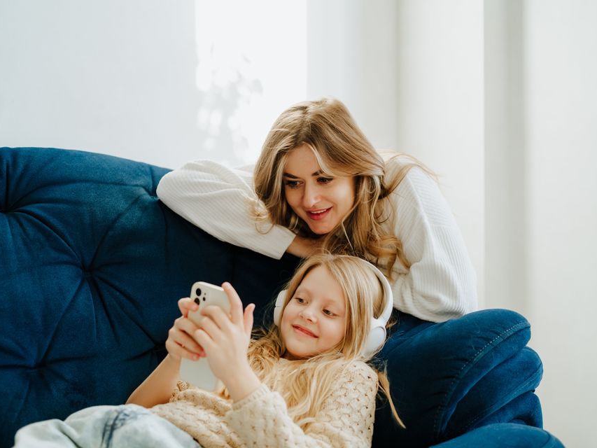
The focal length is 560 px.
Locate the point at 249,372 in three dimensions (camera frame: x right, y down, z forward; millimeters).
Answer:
(-79, 237, 898)

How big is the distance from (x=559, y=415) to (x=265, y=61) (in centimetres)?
156

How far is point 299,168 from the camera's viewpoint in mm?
1371

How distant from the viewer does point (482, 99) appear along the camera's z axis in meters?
1.96

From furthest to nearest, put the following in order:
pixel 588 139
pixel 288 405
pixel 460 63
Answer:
1. pixel 460 63
2. pixel 588 139
3. pixel 288 405

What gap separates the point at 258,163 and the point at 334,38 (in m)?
1.00

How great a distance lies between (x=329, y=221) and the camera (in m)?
1.43

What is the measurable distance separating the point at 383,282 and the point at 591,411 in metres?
0.91

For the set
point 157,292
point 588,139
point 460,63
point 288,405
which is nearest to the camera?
point 288,405

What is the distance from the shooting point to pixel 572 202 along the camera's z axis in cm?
177

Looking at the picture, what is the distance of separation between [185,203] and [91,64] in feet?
1.82

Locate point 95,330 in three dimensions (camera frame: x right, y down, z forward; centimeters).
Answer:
(-45, 23, 123)

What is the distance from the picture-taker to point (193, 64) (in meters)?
1.83

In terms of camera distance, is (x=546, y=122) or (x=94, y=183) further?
(x=546, y=122)

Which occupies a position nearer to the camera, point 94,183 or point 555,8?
point 94,183

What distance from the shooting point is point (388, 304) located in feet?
4.17

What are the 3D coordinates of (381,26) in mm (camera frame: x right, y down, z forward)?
(346, -826, 2345)

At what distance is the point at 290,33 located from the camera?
2072mm

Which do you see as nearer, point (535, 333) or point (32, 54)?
point (32, 54)

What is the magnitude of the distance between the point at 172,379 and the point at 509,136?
150 centimetres

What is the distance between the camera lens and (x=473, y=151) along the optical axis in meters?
2.02

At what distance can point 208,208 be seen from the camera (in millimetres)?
1421

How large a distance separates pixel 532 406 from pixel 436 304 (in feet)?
1.00
